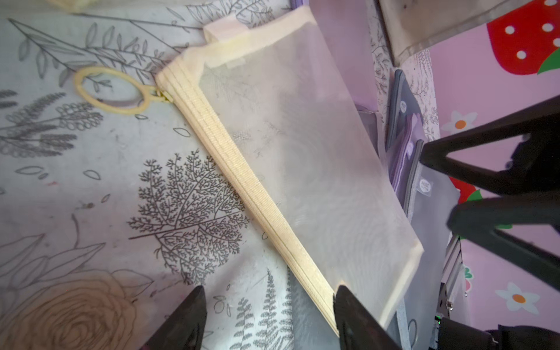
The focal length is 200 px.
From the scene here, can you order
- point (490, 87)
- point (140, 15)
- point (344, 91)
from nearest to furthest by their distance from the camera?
point (140, 15), point (344, 91), point (490, 87)

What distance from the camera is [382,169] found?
0.20 meters

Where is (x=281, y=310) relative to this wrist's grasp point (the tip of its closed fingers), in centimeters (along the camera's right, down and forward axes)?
(0.5, 2.9, 3.4)

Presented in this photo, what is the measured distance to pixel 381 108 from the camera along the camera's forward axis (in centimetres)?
24.2

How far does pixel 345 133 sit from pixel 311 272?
4.45 inches

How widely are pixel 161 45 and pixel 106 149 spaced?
5.4 centimetres

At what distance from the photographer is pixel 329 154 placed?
0.16 metres

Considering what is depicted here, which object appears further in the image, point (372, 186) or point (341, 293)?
point (372, 186)

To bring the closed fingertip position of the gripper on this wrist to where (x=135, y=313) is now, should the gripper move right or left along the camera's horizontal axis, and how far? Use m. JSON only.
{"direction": "left", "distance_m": 0.058}

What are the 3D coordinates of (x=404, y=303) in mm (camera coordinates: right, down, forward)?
(132, 114, 196)

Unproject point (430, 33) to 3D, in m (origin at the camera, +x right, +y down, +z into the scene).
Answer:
(0.202, -0.179, 0.252)

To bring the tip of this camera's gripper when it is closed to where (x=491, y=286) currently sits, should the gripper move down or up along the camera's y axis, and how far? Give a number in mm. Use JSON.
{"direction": "down", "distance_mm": 171}

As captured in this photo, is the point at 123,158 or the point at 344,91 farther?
the point at 344,91

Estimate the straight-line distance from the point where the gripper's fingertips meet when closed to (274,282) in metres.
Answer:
0.03

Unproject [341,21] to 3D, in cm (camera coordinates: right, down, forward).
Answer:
(6.7, -14.9, 19.4)

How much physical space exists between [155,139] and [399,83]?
29.4cm

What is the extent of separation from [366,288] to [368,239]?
0.04 metres

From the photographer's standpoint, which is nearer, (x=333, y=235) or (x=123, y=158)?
(x=123, y=158)

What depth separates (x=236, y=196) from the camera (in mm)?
114

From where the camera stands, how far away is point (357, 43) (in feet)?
0.70

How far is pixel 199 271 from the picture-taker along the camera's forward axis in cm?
9.9

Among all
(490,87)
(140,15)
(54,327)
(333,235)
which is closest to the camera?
(54,327)

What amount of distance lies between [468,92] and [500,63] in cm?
5.7

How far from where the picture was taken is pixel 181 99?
97mm

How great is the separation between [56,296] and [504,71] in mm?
637

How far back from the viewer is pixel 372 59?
23.5 centimetres

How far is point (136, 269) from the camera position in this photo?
3.30 inches
